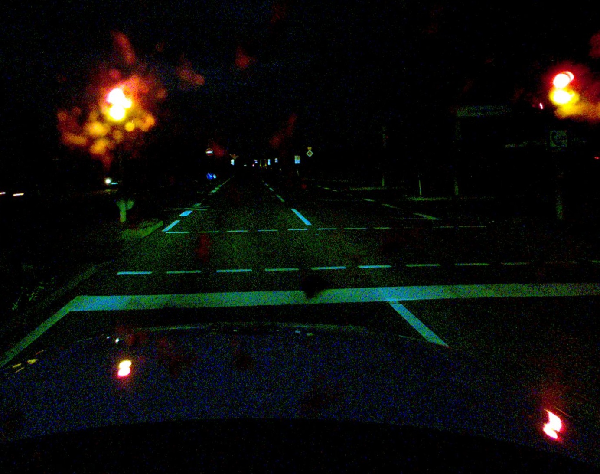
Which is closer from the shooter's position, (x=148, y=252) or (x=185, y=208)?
(x=148, y=252)

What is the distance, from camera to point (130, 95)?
999 cm

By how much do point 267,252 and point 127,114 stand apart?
5.67 meters

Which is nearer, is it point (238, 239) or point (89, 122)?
point (238, 239)

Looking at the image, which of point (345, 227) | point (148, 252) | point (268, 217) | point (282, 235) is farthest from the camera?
point (268, 217)

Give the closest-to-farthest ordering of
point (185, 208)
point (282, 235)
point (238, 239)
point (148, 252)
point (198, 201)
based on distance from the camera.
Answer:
point (148, 252) < point (238, 239) < point (282, 235) < point (185, 208) < point (198, 201)

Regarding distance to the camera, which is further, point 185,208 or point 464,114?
point 464,114

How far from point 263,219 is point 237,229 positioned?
1.94 meters

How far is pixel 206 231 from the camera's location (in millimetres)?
9696

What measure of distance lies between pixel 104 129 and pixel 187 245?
451cm

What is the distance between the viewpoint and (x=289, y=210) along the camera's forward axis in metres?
14.0

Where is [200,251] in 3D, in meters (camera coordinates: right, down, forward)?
(-1.76, 0.27, 7.52)

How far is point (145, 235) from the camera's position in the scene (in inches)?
358

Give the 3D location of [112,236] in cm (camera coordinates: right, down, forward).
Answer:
(-401, 4, 873)

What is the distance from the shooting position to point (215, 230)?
32.6 feet

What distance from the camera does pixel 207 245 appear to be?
315 inches

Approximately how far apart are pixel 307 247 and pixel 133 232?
4048 mm

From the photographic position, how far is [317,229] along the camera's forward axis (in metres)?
10.1

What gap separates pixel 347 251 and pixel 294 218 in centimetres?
453

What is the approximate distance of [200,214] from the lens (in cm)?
1323

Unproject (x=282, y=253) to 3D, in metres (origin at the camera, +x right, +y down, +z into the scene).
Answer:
(-0.30, 0.29, 7.39)

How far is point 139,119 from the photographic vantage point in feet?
33.4

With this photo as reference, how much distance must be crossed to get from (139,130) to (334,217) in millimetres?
5848
